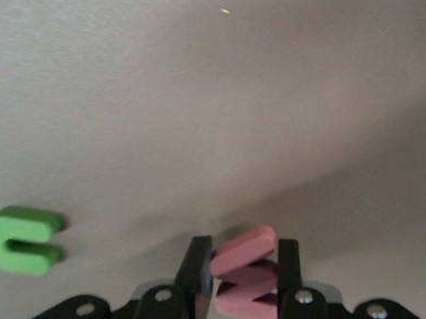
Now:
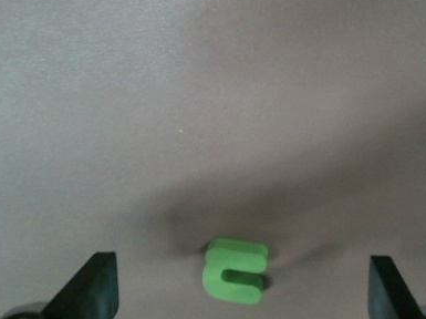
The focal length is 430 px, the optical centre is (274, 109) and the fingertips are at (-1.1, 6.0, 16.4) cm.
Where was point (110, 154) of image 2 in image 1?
out of view
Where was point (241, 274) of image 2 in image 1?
[28, 245]
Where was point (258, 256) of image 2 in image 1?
[42, 226]
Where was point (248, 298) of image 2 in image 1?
[33, 270]
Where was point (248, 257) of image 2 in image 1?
[32, 226]
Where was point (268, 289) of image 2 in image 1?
[62, 262]
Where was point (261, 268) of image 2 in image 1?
[44, 238]
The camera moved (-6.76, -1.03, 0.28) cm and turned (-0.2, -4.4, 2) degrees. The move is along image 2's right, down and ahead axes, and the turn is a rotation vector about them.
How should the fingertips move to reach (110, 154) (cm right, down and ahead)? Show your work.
Match in image 1: out of view, so can't triangulate
Estimated depth ≈ 16.6 cm
Right of the camera = (x − centre x) × depth ÷ focal length = (110 − 274) × 16.6 ÷ 430 = -6.3 cm
Down from the camera = (y − centre y) × depth ÷ focal length = (154 − 109) × 16.6 ÷ 430 = 1.7 cm
From the fingertips = (right, down, depth) − fingertips = (-6.3, 1.7, 16.6) − (-1.1, 6.0, 16.4) = (-5.2, -4.3, 0.2) cm
Between the fingers? no
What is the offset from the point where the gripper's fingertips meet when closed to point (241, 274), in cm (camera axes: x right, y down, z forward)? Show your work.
Match in image 1: (28, 245)
Lens distortion: small
With the camera's turn undone = (28, 245) rotated by (0.2, 4.4, -2) degrees = (75, 246)
Disparity in x = 75 − 241 = -166 px
Pixels from centre = 75 − 274 = -199 px
Depth = (focal length × move right − pixels from centre × move ahead) ÷ disparity = (430 × (-6.76) − (-199) × 0.28) ÷ (-166) = (-2906.8 − (-55.72)) ÷ (-166) = -2851.08 ÷ (-166) = 17.2 cm
Right of the camera = (x − centre x) × depth ÷ focal length = (241 − 274) × 17.2 ÷ 430 = -1.3 cm
Down from the camera = (y − centre y) × depth ÷ focal length = (274 − 109) × 17.2 ÷ 430 = 6.6 cm
From the fingertips = (right, down, depth) − fingertips = (-1.3, 6.6, 17.2) − (-1.1, 6.0, 16.4) = (-0.2, 0.6, 0.8) cm
Between the fingers? maybe
